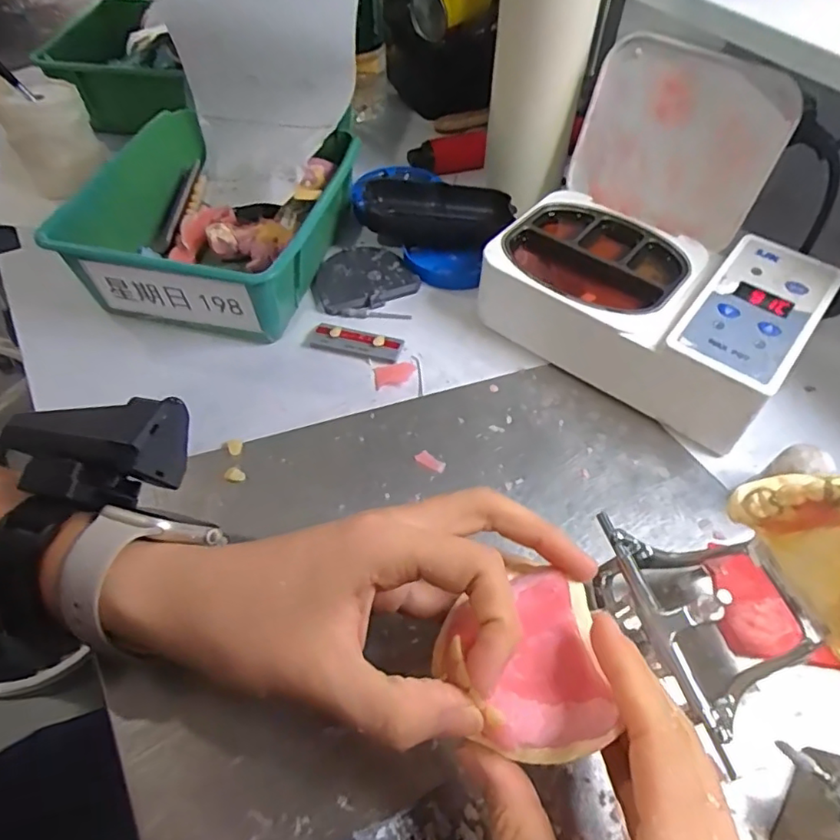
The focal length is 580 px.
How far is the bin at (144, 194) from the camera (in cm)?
41.2
